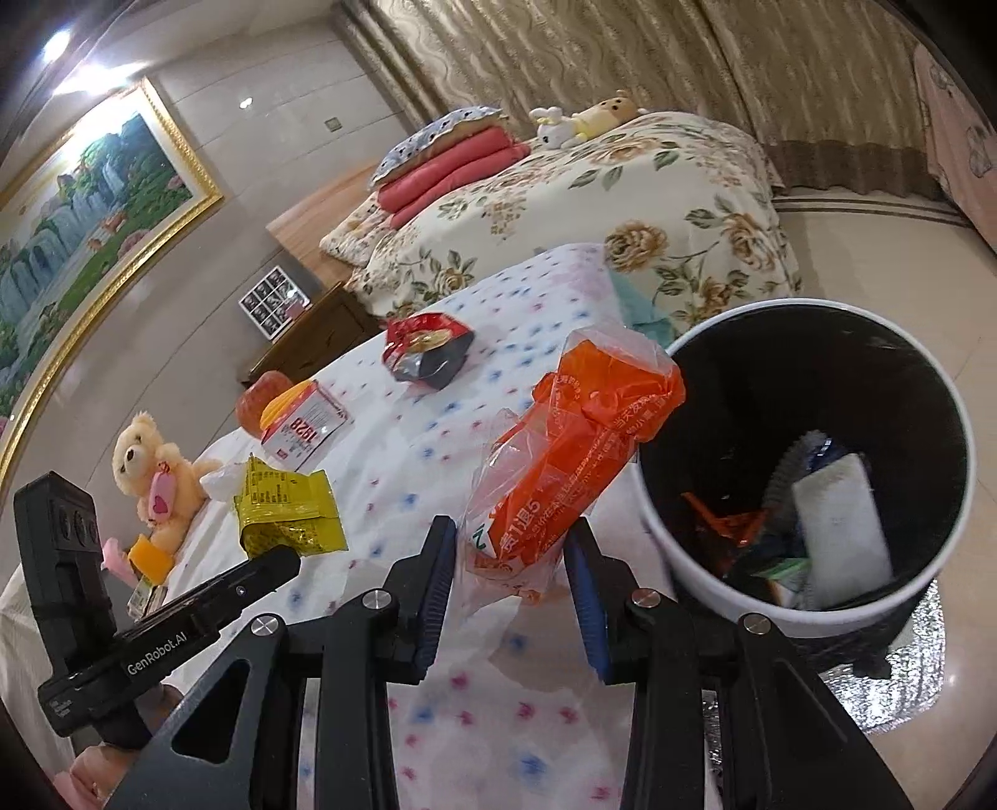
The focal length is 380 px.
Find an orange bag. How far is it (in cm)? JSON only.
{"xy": [614, 389], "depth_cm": 10.8}
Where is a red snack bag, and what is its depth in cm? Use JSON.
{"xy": [427, 347], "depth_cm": 27.5}
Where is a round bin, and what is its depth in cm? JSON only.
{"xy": [770, 372], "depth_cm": 22.2}
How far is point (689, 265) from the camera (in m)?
0.693
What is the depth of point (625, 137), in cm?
70.9
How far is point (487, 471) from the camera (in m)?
0.114
